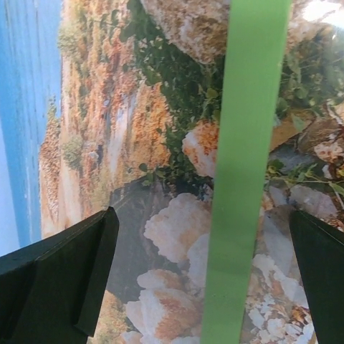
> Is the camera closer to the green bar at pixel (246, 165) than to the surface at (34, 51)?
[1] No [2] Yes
2
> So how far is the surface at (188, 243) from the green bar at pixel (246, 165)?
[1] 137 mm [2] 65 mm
2
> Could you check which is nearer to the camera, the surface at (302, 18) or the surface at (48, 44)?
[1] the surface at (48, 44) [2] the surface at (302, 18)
2
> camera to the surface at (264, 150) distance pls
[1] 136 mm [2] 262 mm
1
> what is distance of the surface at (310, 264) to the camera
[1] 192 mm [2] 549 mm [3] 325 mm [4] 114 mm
4
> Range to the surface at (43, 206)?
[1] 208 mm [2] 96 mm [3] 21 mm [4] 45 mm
1
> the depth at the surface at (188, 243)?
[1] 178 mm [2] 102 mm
1
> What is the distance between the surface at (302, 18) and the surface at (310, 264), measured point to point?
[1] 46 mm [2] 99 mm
2
